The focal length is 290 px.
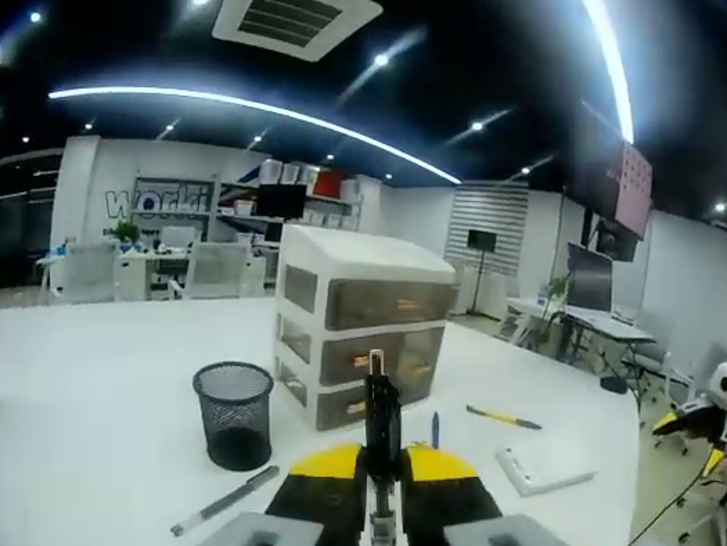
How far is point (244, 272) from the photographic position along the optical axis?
1.961 m

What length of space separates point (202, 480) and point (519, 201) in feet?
17.993

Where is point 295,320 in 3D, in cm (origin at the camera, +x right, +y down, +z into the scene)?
(-8.9, 6.1, 37.1)

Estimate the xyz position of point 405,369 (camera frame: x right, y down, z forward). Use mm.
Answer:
(60, 139, 405)

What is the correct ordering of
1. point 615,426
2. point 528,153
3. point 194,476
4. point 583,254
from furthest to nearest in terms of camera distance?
point 528,153 → point 583,254 → point 615,426 → point 194,476

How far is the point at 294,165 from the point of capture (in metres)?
4.990

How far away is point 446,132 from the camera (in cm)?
361.1

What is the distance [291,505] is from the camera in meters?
0.060

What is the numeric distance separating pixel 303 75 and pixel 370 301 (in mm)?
3264

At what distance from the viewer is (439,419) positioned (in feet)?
1.309

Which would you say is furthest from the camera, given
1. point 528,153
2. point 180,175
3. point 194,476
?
point 180,175

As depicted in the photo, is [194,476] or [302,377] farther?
[302,377]

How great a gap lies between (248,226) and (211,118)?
6.462 ft

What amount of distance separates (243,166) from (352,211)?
2.373 metres

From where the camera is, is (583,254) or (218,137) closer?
(583,254)

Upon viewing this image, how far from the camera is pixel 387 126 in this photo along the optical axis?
3.777 meters

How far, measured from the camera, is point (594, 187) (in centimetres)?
68.3

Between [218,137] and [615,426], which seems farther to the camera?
[218,137]

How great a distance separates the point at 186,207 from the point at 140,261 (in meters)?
2.592

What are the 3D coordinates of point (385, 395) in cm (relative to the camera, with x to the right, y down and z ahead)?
(0.8, 4.8, 10.7)

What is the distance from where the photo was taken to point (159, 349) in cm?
47.7

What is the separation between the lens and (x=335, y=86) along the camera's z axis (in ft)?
9.362

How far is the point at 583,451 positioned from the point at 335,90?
365.9 cm
